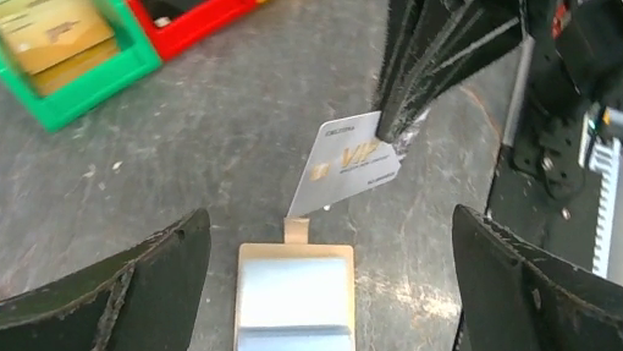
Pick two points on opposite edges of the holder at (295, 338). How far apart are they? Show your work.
Actual size ≈ 10.3 cm
Edges: (235, 332), (355, 328)
Size in the image = √((355 - 235)² + (332 - 328)²) = 120 px
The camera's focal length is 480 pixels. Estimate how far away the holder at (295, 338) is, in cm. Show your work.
Distance = focal length · actual size / size in the image = 480 · 10.3 / 120 = 41.2 cm
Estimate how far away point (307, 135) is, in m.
0.49
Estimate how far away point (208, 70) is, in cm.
50.5
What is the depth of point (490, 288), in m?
0.11
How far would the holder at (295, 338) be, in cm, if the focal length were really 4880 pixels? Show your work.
Distance = focal length · actual size / size in the image = 4880 · 10.3 / 120 = 418.9 cm
